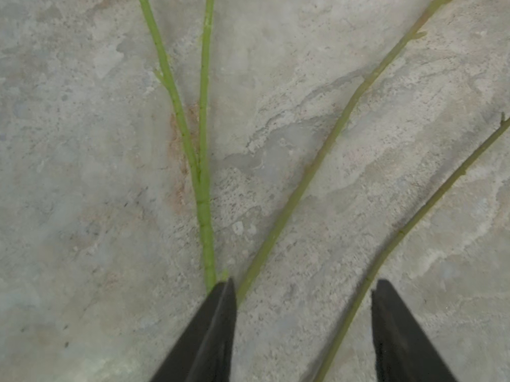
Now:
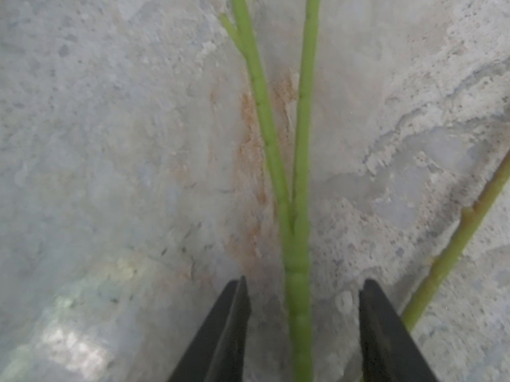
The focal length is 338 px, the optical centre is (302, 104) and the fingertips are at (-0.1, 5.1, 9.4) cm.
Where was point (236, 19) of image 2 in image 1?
[162, 71]
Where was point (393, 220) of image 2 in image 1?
[267, 178]
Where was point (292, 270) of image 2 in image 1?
[200, 202]
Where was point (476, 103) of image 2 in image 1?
[315, 108]
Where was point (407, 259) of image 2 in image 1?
[276, 200]
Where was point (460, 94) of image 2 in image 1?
[305, 104]
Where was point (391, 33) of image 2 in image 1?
[260, 73]
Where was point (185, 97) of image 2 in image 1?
[136, 118]
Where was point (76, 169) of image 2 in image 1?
[72, 161]
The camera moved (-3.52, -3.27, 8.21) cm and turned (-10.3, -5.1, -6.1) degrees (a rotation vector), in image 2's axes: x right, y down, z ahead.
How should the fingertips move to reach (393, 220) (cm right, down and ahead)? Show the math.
Same point in image 1: (267, 178)
Lens distortion: small
Corrected for the turn = (267, 178) rotated by (10.3, 5.1, 6.1) degrees = (293, 114)
Disparity in y = 114 - 220 = -106 px
Pixels from centre = 114 - 104 = 10 px
Depth = (focal length * move down - pixels from centre * move ahead) / disparity = (338 * (-3.27) - 10 * 8.21) / (-106) = (-1105.26 - 82.1) / (-106) = -1187.36 / (-106) = 11.2 cm
Right of the camera ~ 3.0 cm
Down from the camera ~ 3.6 cm
Offset = (right, down, depth) - fingertips = (3.0, 3.6, 11.2) - (-0.1, 5.1, 9.4) = (3.1, -1.5, 1.8) cm
Would the fingertips close on that exact spot? no
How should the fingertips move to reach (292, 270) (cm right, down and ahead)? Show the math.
Same point in image 1: (200, 202)
Lens distortion: small
Corrected for the turn = (200, 202) rotated by (10.3, 5.1, 6.1) degrees = (229, 128)
Disparity in y = 128 - 270 = -142 px
Pixels from centre = 128 - 104 = 24 px
Depth = (focal length * move down - pixels from centre * move ahead) / disparity = (338 * (-3.27) - 24 * 8.21) / (-142) = (-1105.26 - 197.04) / (-142) = -1302.3 / (-142) = 9.2 cm
Right of the camera ~ -0.3 cm
Down from the camera ~ 4.2 cm
Offset = (right, down, depth) - fingertips = (-0.3, 4.2, 9.2) - (-0.1, 5.1, 9.4) = (-0.2, -0.9, -0.2) cm
Would the fingertips close on that exact spot? yes
